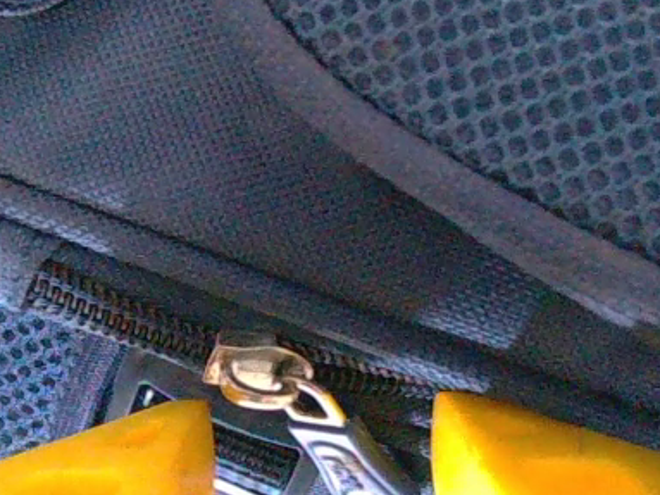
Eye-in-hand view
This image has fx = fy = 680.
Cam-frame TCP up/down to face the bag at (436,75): up
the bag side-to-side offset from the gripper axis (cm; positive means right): +1.2
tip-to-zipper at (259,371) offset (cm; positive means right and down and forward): (-0.9, -1.2, -0.1)
